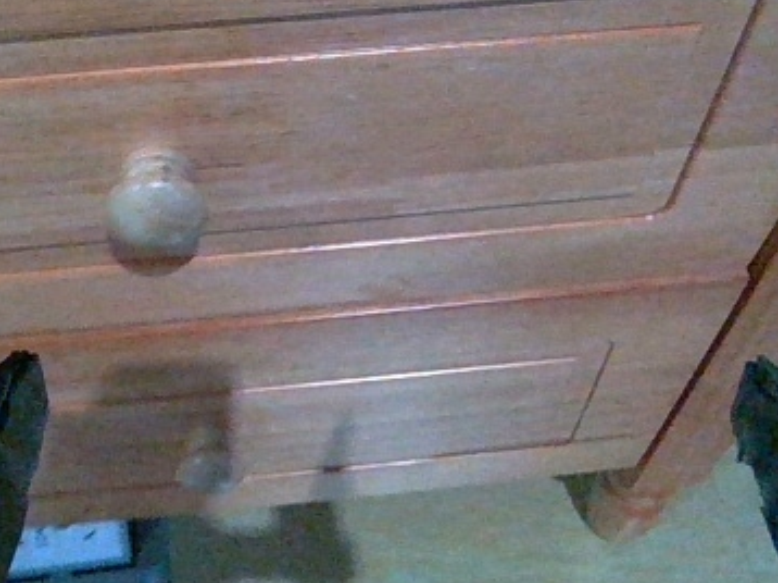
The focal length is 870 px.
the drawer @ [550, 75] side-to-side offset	right 1.9 inches
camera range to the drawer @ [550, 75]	8.1 inches
